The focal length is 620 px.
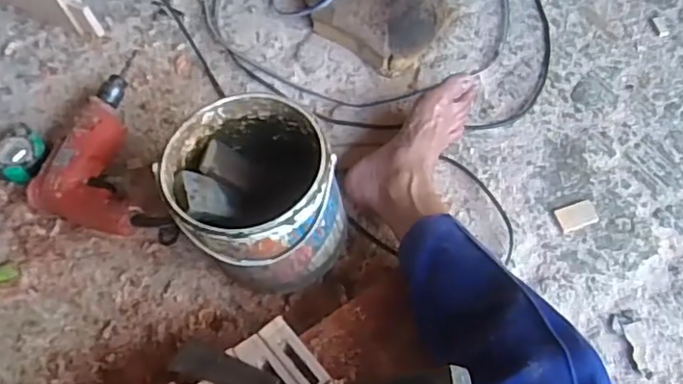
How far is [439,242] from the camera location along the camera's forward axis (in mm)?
685

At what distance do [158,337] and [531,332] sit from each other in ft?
1.599

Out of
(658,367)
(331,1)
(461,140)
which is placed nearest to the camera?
(658,367)

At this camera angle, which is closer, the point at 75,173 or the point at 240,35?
the point at 75,173

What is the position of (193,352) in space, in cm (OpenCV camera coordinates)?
(-14.5, 16.3, 64.5)

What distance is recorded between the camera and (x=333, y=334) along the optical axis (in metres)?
0.717

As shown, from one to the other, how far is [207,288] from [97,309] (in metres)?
0.135

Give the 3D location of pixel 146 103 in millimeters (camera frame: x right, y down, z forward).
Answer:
(-282, -130, 996)

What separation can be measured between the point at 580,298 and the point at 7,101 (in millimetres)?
871

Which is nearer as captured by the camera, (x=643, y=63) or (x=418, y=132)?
(x=418, y=132)

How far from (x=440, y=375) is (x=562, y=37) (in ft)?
2.358

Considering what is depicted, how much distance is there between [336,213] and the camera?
30.55 inches

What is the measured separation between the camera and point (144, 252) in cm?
87.3

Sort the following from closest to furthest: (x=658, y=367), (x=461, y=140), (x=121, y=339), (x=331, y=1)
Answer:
1. (x=658, y=367)
2. (x=121, y=339)
3. (x=461, y=140)
4. (x=331, y=1)

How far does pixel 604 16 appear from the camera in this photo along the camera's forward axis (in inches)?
39.05

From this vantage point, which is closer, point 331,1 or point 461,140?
point 461,140

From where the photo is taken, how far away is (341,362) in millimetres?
697

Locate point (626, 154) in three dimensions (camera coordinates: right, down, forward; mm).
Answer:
(419, -57, 860)

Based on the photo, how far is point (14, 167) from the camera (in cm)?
92.1

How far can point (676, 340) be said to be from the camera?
2.352ft

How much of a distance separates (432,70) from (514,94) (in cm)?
13.6

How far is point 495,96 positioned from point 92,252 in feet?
2.001

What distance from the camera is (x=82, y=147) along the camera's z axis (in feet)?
2.905
